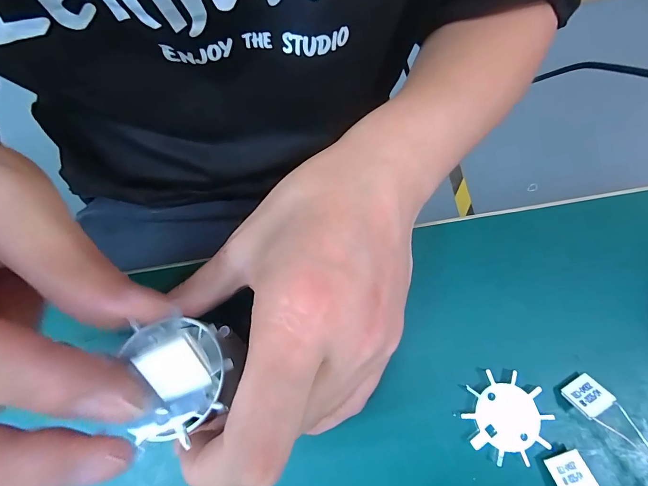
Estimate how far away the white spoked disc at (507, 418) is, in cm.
16.1
